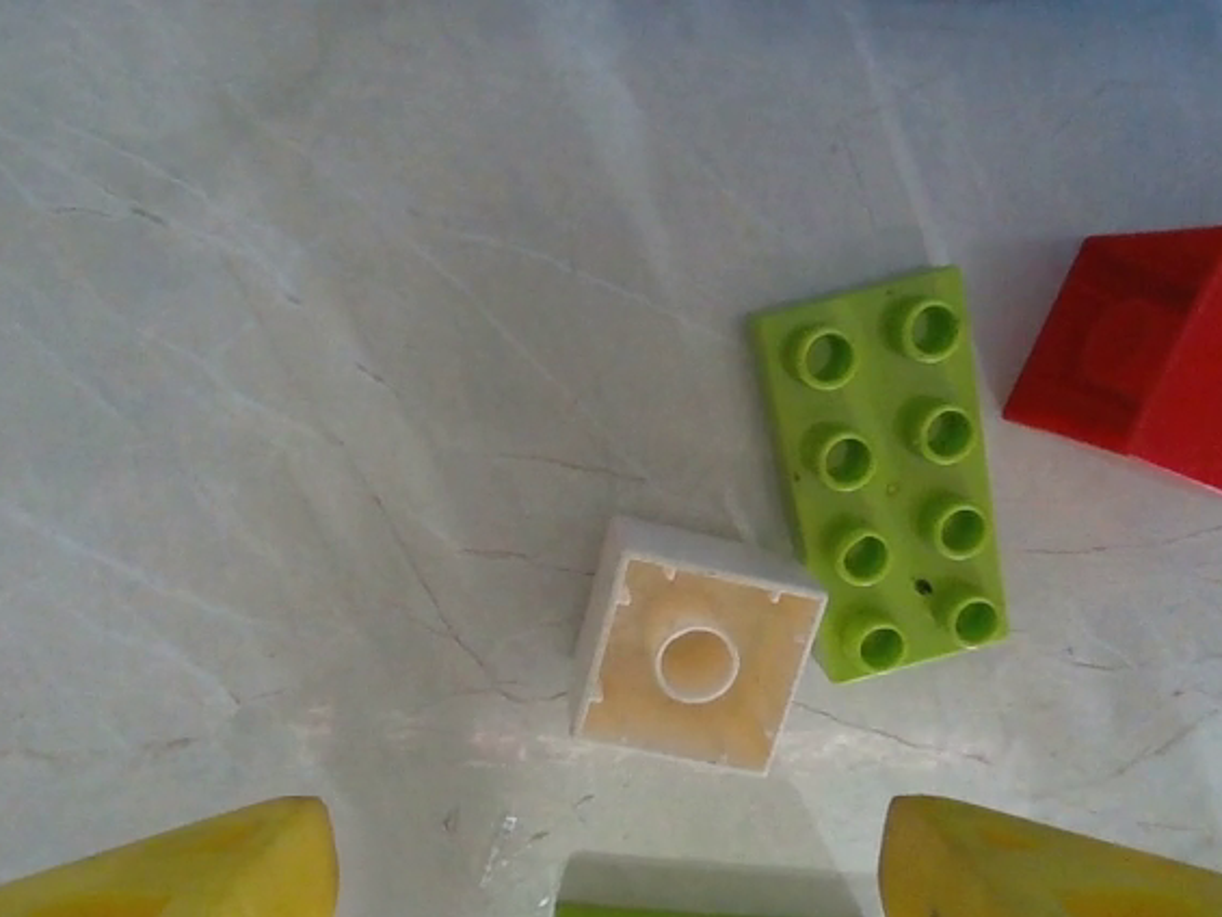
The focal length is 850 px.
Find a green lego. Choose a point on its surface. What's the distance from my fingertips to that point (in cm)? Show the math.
Where the fingertips would meet: pixel (607, 843), depth ≈ 9.3 cm
Green lego: pixel (868, 366), depth ≈ 12.9 cm
Ahead = object depth - fingertip depth = 12.9 - 9.3 = 3.6 cm
Right of the fingertips ≈ 4.0 cm
Down from the fingertips ≈ -5.9 cm
Total distance = √(ahead² + right² + down²) = √(3.6² + 4.0² + (-5.9)²) = 8.0 cm
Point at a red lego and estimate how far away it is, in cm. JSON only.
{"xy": [1166, 357], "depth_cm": 11.1}
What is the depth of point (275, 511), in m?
0.139
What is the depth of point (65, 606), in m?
0.140
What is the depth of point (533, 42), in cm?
12.3
